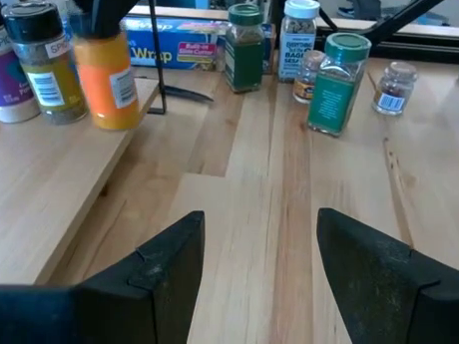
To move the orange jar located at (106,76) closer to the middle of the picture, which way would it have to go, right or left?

right

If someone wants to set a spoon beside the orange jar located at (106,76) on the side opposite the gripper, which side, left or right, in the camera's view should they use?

left

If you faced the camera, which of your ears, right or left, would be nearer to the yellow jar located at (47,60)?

right

